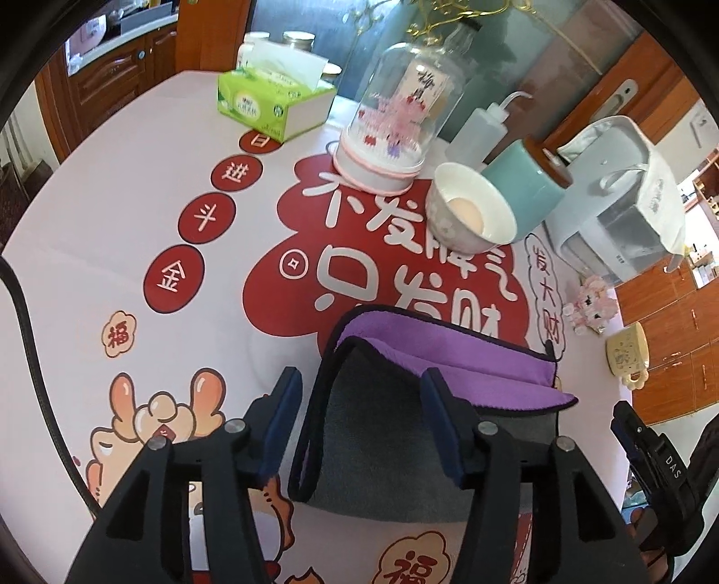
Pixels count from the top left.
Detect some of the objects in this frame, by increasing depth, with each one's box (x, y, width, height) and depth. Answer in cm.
purple and gray cloth: [288, 305, 289, 218], 18.3 cm
glass jar: [334, 43, 132, 153], 20.9 cm
green tissue box: [217, 68, 120, 74], 24.2 cm
teal canister: [482, 137, 90, 104], 25.8 cm
egg: [448, 197, 36, 38], 27.6 cm
white bowl: [425, 162, 92, 92], 27.9 cm
white squeeze bottle: [446, 91, 86, 79], 31.7 cm

